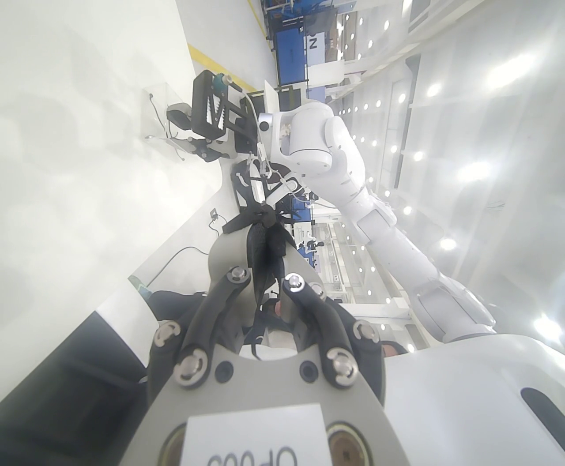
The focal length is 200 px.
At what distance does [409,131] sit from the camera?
467.7cm

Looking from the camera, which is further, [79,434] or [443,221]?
[443,221]

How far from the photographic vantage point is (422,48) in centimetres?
416.1

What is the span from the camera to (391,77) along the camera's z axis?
5.03 meters

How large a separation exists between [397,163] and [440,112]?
134.2cm

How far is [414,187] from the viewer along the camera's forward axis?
4694mm

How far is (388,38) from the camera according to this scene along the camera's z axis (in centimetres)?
474.3

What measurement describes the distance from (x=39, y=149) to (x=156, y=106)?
0.21 meters

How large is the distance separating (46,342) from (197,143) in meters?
0.31

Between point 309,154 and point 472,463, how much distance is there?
428 millimetres

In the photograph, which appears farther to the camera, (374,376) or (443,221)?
(443,221)

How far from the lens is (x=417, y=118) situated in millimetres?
4431

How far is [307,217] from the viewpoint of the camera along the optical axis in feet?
14.73

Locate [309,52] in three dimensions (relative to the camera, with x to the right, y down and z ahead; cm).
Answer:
(91.1, -430.7, 472.9)

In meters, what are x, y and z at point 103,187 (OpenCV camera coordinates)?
(-0.217, -0.057, 0.254)

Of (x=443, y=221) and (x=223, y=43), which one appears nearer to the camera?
(x=223, y=43)

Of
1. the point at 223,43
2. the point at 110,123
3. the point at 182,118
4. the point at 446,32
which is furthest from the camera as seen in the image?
the point at 446,32

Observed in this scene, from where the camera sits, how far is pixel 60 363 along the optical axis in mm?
471

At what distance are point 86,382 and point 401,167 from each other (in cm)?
624.5

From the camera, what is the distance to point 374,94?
558.4 centimetres

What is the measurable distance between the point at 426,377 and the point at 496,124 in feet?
15.68

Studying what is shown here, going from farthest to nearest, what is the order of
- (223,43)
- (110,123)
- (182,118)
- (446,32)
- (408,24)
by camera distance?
(408,24), (446,32), (223,43), (182,118), (110,123)

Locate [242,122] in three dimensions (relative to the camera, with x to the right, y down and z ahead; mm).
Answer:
(-41, -157, 284)
